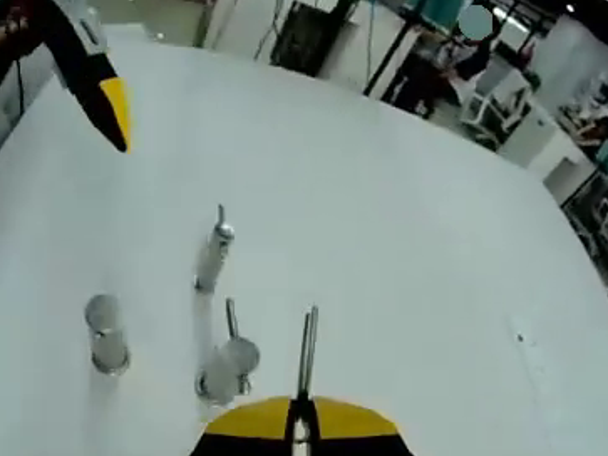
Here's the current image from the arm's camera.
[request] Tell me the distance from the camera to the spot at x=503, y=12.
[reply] 3936 millimetres
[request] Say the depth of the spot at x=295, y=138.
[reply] 430 millimetres
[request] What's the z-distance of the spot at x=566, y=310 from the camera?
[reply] 481 millimetres
